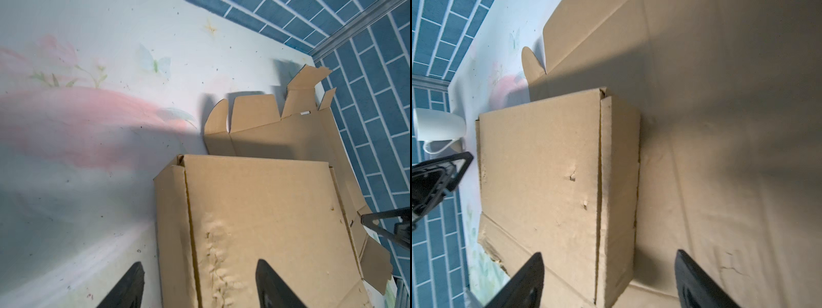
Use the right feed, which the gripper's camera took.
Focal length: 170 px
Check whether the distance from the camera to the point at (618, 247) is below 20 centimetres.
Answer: yes
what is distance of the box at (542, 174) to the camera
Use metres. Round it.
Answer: 0.17 metres, roughly.
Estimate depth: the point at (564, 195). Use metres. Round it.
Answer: The point at (564, 195) sits about 0.16 metres away.
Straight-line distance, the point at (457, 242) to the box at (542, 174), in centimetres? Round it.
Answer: Just about 75 centimetres.
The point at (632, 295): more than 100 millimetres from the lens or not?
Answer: yes
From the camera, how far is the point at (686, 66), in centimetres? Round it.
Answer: It's roughly 15 centimetres from the lens.
